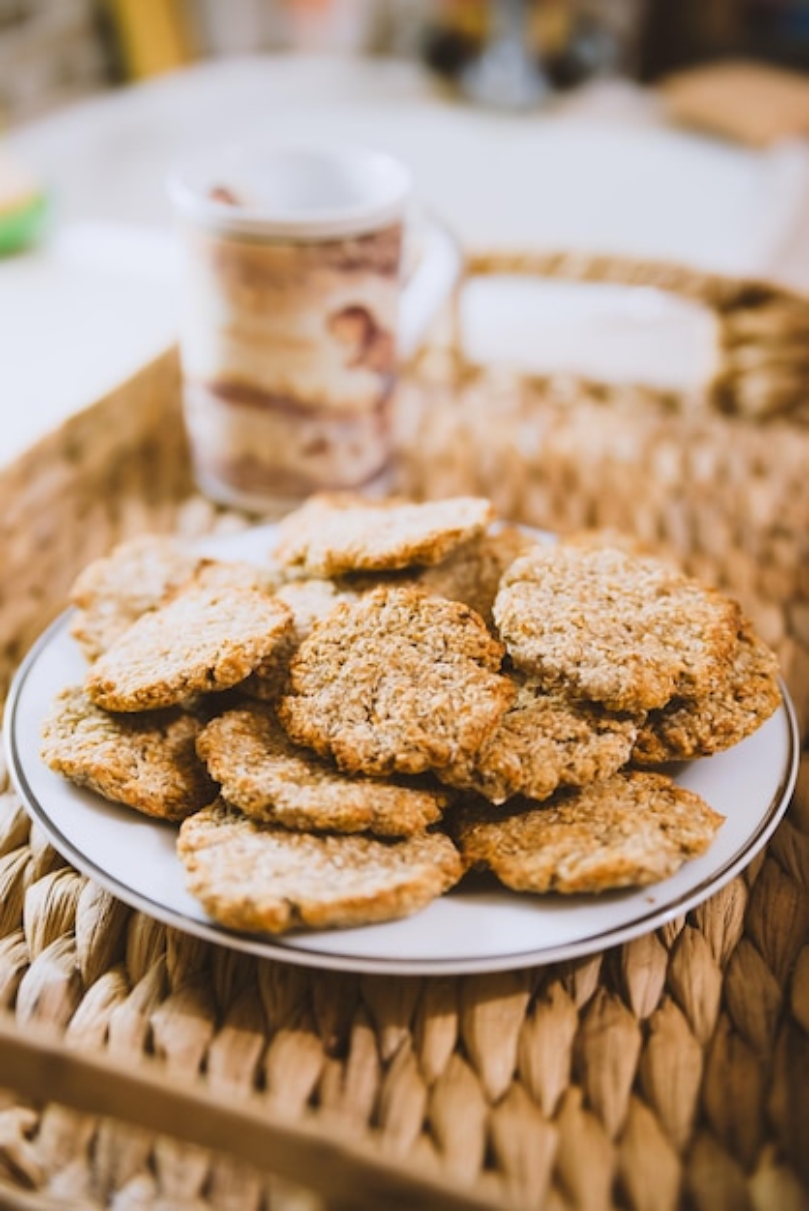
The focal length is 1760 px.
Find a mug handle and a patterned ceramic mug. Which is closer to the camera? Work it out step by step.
Mug handle: pixel (428, 283), depth ≈ 63.1 cm
Patterned ceramic mug: pixel (289, 318), depth ≈ 55.9 cm
Depths: 55.9 < 63.1
Closer: patterned ceramic mug
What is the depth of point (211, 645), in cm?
44.8
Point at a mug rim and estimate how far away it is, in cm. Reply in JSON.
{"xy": [291, 219], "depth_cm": 53.9}
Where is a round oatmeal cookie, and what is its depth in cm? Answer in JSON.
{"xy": [308, 873], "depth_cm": 41.0}
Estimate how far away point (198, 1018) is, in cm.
42.2
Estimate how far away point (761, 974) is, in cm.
43.9
